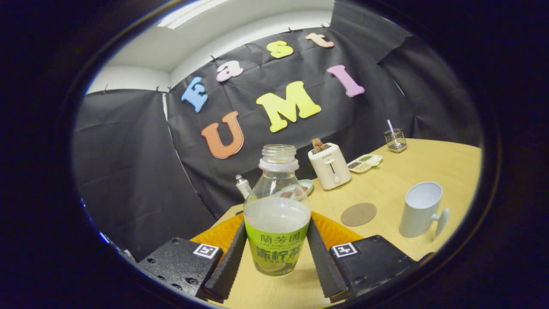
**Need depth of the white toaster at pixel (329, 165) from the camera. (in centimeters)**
It's 46.8 centimeters away.

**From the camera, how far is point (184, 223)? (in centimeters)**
Around 61.5 centimeters.

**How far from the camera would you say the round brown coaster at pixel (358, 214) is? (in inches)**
It's about 10.7 inches away.

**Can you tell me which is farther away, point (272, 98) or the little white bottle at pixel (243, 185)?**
The farther one is point (272, 98).

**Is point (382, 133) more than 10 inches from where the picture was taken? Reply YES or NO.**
YES

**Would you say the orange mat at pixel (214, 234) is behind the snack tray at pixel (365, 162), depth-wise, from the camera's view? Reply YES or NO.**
NO

